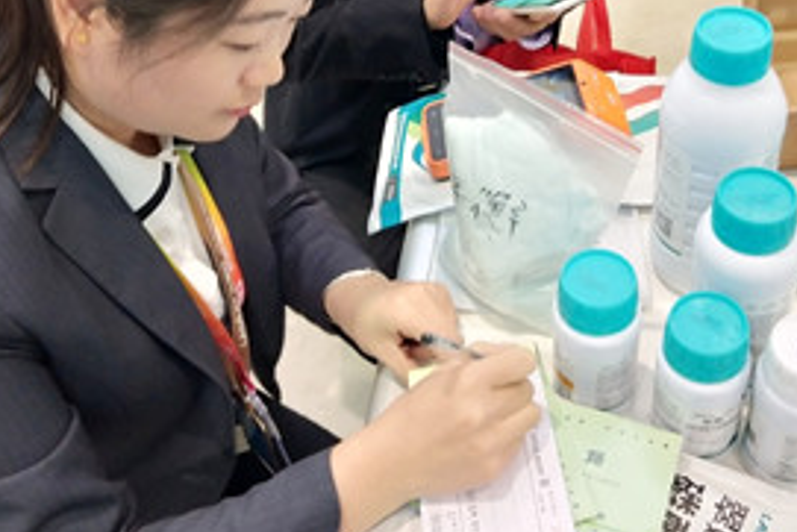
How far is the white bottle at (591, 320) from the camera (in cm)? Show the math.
Opposite edges: (603, 248), (591, 408)
Actual size ~ 11.5 cm
Size in the image = sqrt((603 - 591)**2 + (408 - 248)**2) = 160 px
Focal length ~ 1220 px
Depth = focal length * actual size / size in the image = 1220 * 11.5 / 160 = 87.7 cm
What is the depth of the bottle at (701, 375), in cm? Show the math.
Opposite edges: (717, 292), (692, 455)
Actual size ~ 11.4 cm
Size in the image = sqrt((717 - 692)**2 + (455 - 292)**2) = 165 px
Depth = focal length * actual size / size in the image = 1220 * 11.4 / 165 = 84.3 cm
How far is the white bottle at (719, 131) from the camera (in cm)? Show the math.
Opposite edges: (711, 7), (689, 287)
Actual size ~ 21.3 cm
Size in the image = sqrt((711 - 689)**2 + (287 - 7)**2) = 281 px
Depth = focal length * actual size / size in the image = 1220 * 21.3 / 281 = 92.5 cm
